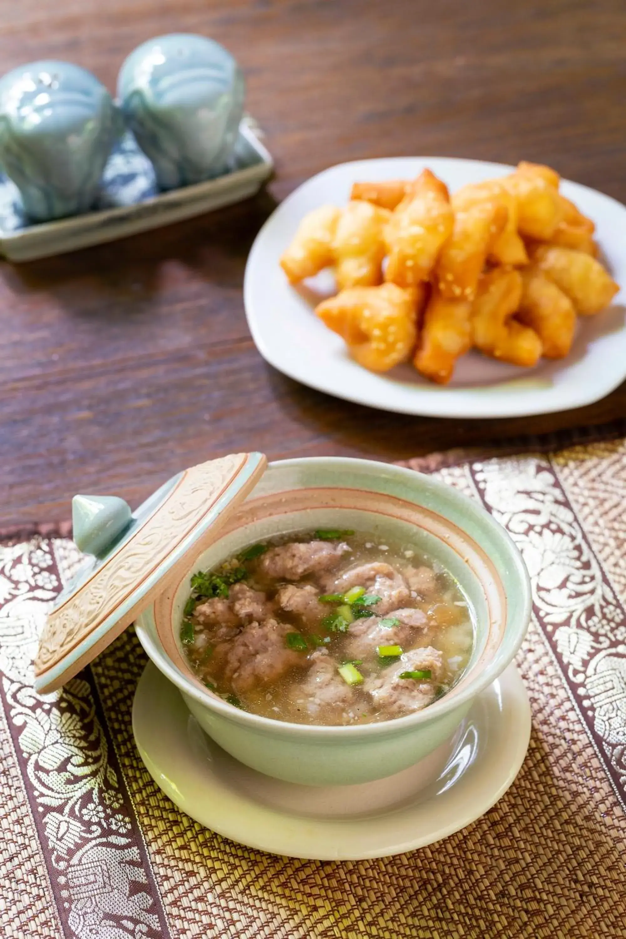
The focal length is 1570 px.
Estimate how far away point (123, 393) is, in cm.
75.7
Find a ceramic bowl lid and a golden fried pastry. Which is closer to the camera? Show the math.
Ceramic bowl lid: at (136, 559), depth ≈ 53.0 cm
Golden fried pastry: at (418, 231), depth ≈ 72.4 cm
Compare the depths: 53.0 < 72.4
Closer: ceramic bowl lid
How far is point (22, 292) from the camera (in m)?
0.82
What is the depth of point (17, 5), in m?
1.05
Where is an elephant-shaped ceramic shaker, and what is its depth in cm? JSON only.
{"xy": [183, 106], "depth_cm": 82.1}
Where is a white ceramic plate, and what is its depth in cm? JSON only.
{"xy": [335, 808], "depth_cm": 54.7}
